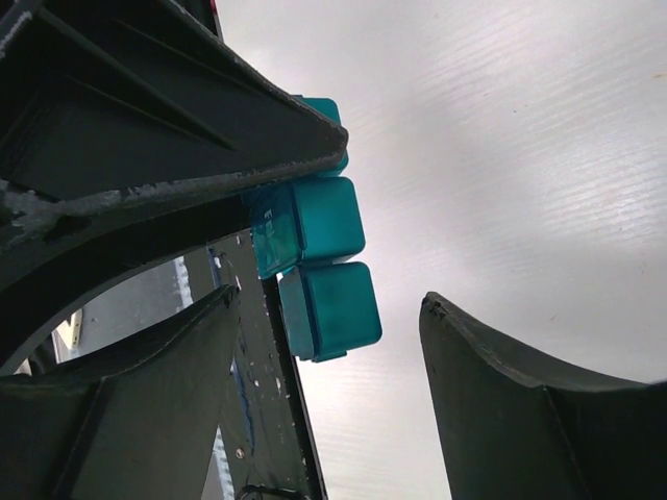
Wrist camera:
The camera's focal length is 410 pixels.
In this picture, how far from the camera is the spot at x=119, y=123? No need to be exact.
0.10 m
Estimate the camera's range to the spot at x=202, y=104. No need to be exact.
0.11 m
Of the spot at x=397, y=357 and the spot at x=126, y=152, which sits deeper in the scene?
the spot at x=397, y=357
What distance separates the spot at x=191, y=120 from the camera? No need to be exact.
0.10 m
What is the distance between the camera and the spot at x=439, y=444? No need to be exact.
0.25 m
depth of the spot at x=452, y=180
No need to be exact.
0.23 m
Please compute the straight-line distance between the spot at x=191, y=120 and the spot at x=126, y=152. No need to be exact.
0.02 m
